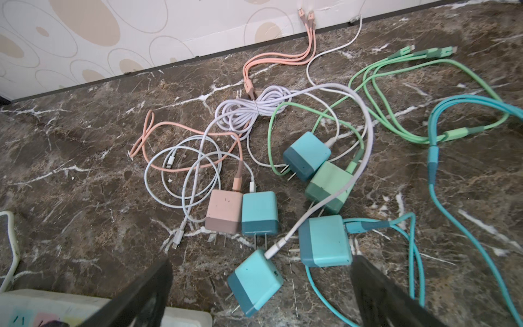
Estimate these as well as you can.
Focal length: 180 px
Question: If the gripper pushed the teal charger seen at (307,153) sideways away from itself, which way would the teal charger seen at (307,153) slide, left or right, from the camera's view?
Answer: right

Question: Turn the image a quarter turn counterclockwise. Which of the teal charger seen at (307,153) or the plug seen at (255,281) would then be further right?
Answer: the plug

